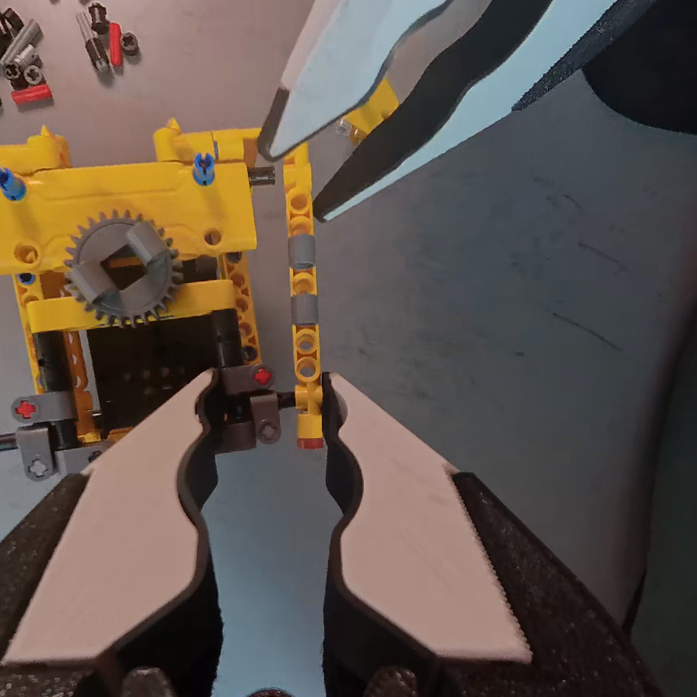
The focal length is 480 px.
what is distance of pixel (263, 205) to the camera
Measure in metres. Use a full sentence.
From the lens, pixel (263, 205) is about 0.235 m away.
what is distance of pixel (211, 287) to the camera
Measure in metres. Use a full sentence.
From the lens, pixel (211, 287) is about 0.132 m away.
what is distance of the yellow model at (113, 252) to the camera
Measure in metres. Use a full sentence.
From the lens, the yellow model at (113, 252) is about 0.117 m away.
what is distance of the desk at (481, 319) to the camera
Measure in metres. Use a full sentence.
From the lens, the desk at (481, 319) is about 0.259 m away.
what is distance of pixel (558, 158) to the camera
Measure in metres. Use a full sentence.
From the lens, pixel (558, 158) is about 0.273 m away.
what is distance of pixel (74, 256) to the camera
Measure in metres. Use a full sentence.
From the lens, pixel (74, 256) is about 0.112 m away.
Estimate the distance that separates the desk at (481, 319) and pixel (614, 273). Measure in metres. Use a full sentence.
From the desk at (481, 319) to pixel (614, 273) it is 0.075 m.
